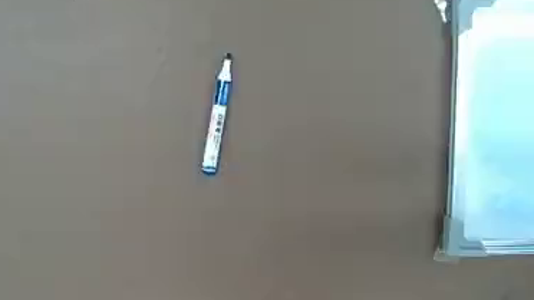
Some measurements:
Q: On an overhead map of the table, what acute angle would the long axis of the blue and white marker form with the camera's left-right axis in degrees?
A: 81
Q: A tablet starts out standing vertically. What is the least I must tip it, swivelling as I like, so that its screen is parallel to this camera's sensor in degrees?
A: 83
